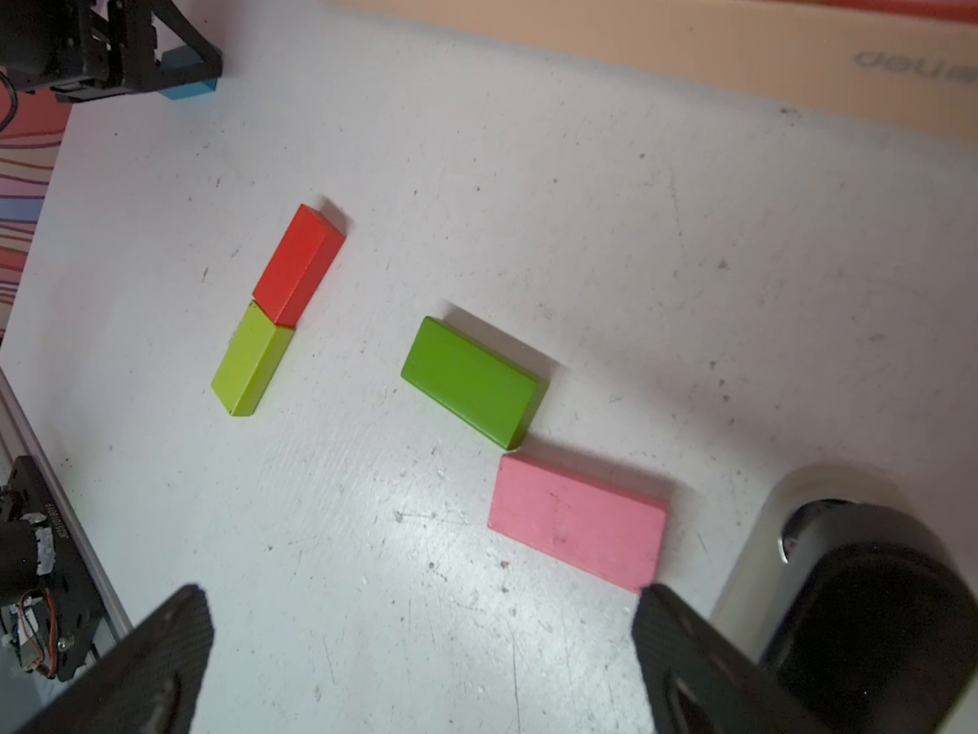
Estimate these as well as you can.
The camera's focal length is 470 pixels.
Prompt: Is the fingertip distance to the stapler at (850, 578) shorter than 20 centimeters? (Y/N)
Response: Y

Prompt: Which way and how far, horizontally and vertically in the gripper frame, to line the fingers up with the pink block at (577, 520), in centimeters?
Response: The gripper should go 5.3 centimeters to the right and 4.1 centimeters down.

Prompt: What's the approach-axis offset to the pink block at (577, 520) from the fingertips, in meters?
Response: 0.063 meters or so.

